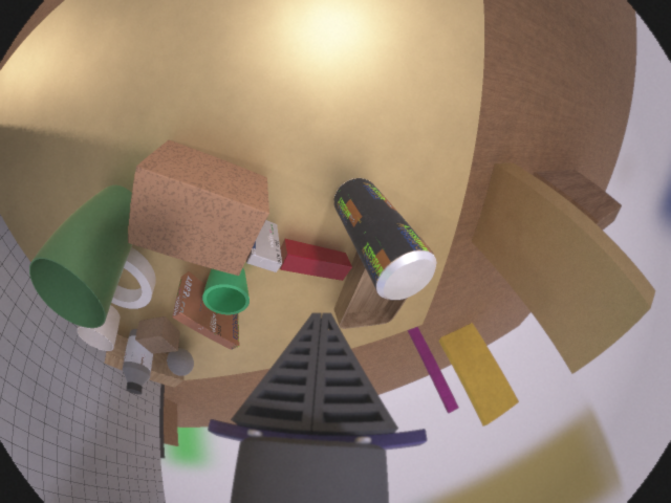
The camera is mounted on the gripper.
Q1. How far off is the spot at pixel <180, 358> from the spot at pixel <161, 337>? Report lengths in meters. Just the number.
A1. 0.089

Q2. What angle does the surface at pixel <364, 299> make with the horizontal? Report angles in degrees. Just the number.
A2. 0

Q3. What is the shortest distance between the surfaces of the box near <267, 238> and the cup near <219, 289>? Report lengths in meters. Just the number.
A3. 0.056

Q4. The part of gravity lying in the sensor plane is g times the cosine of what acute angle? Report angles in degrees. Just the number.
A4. 46

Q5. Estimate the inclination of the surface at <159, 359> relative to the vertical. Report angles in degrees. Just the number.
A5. 0

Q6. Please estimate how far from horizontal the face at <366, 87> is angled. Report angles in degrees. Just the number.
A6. 0

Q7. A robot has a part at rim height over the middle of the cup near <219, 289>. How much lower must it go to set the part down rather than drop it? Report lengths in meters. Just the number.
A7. 0.039

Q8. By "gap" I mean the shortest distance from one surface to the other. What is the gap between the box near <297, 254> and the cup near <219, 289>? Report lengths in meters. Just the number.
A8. 0.047

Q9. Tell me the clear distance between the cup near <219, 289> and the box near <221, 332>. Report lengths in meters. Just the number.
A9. 0.010

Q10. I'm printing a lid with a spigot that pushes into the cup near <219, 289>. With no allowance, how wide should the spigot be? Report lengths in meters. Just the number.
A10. 0.049

